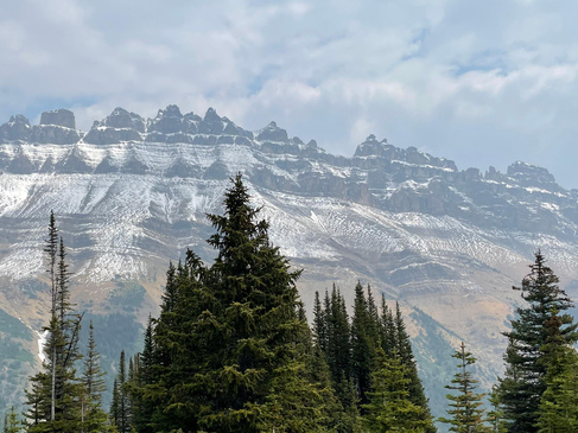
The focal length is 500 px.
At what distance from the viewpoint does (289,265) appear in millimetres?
27944

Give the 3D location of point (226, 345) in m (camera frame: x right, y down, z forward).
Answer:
(-3.26, 6.62, 25.40)

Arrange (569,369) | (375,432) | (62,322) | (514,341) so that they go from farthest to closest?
(514,341) → (62,322) → (569,369) → (375,432)

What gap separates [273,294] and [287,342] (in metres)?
2.49

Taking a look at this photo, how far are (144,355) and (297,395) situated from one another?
120ft

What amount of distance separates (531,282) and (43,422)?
43.5 meters

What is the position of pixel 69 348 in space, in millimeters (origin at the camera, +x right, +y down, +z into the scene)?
(-21500, 12916, 47246)

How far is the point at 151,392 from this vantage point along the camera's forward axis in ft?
82.1

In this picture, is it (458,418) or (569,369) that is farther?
(569,369)

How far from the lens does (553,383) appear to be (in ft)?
95.9

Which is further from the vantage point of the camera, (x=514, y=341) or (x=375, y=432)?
(x=514, y=341)

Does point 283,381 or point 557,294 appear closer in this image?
point 283,381

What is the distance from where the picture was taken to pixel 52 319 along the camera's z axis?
40939 millimetres

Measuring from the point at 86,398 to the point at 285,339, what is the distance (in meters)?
29.6

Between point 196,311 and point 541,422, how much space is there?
19377mm

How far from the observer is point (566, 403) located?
25868mm

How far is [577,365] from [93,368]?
53.7 meters

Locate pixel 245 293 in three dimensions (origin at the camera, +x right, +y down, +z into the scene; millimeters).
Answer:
(-2306, 3972, 25616)

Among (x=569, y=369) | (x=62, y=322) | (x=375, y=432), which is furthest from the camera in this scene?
(x=62, y=322)

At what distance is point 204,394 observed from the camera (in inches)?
983

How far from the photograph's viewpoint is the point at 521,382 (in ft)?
149

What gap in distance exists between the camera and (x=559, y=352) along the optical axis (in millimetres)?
32236

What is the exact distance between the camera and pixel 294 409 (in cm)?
2455
